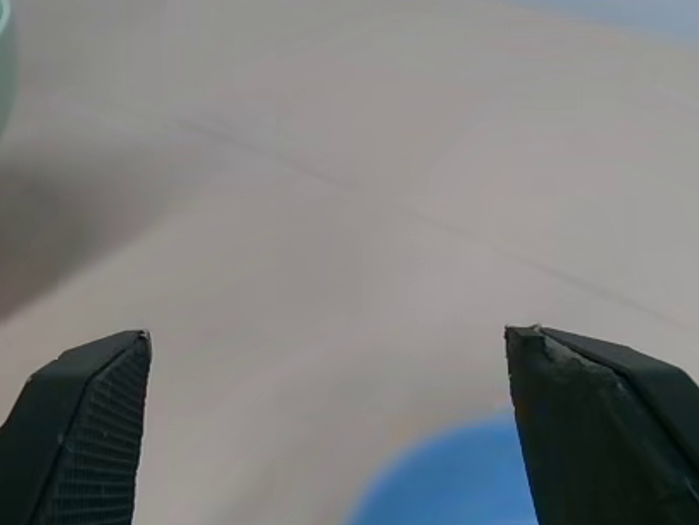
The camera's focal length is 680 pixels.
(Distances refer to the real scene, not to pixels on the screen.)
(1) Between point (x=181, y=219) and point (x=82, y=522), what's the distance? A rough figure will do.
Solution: Roughly 0.29 m.
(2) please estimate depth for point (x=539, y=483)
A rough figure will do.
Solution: Roughly 0.09 m.
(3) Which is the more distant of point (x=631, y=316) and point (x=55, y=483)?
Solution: Point (x=631, y=316).
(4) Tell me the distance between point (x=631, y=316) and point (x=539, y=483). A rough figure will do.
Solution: Roughly 0.27 m.
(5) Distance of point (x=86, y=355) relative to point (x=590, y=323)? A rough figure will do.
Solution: Roughly 0.29 m.
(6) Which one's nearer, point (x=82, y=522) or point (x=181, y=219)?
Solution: Point (x=82, y=522).
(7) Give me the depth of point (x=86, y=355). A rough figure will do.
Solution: Roughly 0.08 m.
